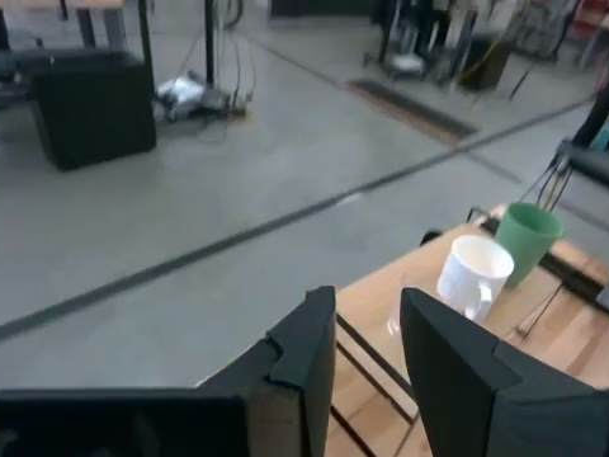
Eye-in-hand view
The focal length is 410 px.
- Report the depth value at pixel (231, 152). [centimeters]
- The depth is 269.8 cm.
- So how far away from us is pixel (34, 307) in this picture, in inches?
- Its depth is about 67.3 in.
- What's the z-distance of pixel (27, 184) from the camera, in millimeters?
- The depth is 2299 mm.
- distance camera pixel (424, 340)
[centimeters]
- Pixel (424, 340) sits about 8.4 cm away.
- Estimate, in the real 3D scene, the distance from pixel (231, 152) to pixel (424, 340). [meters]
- Around 2.709 m.
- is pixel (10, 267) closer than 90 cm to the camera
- no
